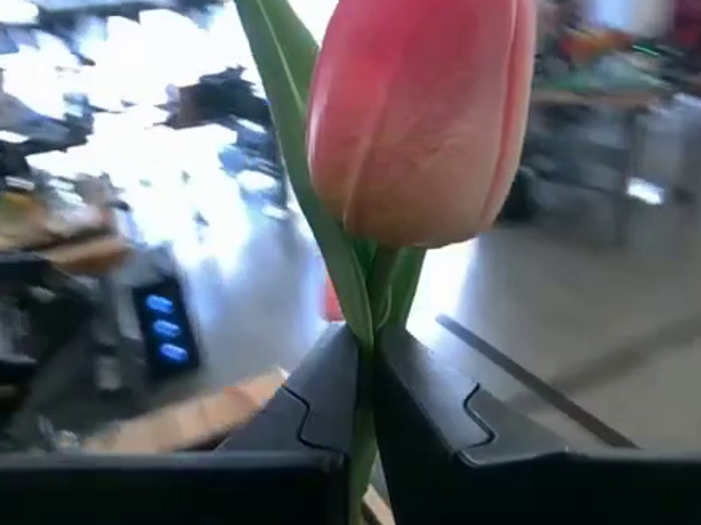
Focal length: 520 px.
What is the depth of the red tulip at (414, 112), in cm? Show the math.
Actual size: about 3.7 cm
Opposite edges: (310, 112), (526, 112)
Apparent size = 526 - 310 = 216 px
Depth = focal length * actual size / apparent size = 520 * 3.7 / 216 = 8.9 cm
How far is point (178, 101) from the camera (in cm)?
366.8
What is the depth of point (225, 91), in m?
3.74
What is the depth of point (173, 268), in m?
2.15
